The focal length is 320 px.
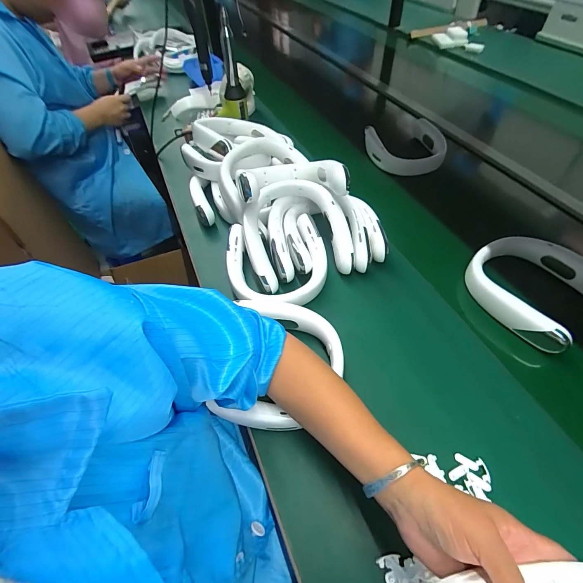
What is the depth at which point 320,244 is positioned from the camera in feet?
2.005

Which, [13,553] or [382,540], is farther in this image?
[382,540]

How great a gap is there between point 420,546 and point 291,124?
5.374ft

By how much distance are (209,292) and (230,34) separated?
773 millimetres

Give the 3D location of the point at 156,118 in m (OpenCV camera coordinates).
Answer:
(-0.457, -0.589, 1.085)

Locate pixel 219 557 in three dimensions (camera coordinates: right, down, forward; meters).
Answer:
(-0.062, 0.229, 0.275)

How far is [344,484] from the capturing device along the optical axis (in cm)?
40.9

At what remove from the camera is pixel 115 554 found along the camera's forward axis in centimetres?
17.7

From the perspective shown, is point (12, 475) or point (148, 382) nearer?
point (12, 475)

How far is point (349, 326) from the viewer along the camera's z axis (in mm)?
608

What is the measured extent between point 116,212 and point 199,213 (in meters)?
0.616

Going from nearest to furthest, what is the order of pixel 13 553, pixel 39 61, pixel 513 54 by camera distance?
pixel 13 553
pixel 39 61
pixel 513 54

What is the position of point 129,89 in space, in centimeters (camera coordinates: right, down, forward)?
(-56.6, -70.5, 111.5)

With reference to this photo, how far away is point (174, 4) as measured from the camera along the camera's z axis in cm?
186.8

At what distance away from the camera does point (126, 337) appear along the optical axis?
0.215 meters

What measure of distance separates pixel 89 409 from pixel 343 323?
48.9 centimetres

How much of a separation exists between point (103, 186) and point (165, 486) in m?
1.124

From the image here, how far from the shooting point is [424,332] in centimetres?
57.8

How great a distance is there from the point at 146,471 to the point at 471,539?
0.797 ft

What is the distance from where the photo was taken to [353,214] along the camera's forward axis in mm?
638

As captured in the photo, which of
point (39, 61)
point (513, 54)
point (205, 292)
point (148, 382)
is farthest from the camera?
point (513, 54)

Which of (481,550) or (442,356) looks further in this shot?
(442,356)

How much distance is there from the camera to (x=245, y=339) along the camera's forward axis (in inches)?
12.70
